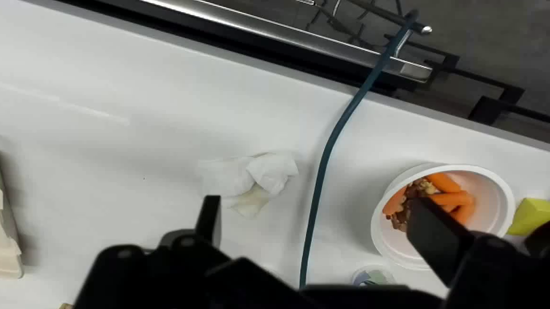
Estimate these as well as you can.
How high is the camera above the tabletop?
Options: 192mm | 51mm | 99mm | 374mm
374mm
